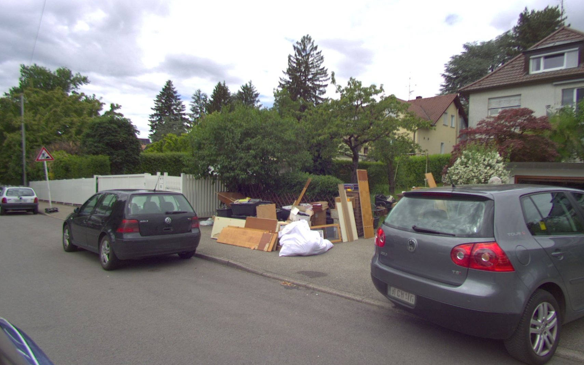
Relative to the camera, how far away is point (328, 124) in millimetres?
13033

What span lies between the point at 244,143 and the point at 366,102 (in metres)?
6.92

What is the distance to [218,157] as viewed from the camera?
10.9 m

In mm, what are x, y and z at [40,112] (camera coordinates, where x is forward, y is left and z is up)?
(36497, 26837, 7256)

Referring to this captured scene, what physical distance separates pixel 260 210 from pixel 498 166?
7.27m

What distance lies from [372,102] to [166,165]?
3151 cm

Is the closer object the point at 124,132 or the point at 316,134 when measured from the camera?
the point at 316,134

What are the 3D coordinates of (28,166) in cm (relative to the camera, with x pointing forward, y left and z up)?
(3126, 2394, 140)

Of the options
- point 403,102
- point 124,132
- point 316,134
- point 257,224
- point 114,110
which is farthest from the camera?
point 114,110

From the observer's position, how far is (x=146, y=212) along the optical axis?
6.05 meters

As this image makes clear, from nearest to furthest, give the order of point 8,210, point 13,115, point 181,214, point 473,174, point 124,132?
point 181,214 < point 473,174 < point 8,210 < point 124,132 < point 13,115

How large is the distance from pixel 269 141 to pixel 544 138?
1002cm

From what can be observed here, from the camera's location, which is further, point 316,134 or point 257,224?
point 316,134

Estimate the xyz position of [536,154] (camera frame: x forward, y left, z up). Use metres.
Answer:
(12.86, -9.32, 1.02)

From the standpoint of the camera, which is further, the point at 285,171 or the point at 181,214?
the point at 285,171

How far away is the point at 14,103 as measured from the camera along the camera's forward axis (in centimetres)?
3582

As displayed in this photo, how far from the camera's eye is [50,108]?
37.8 meters

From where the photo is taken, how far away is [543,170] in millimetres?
10558

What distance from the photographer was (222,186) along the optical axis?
515 inches

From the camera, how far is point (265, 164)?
1032cm

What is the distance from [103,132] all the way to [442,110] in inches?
1282

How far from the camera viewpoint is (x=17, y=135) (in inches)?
1295

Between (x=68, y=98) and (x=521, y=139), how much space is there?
43090 mm
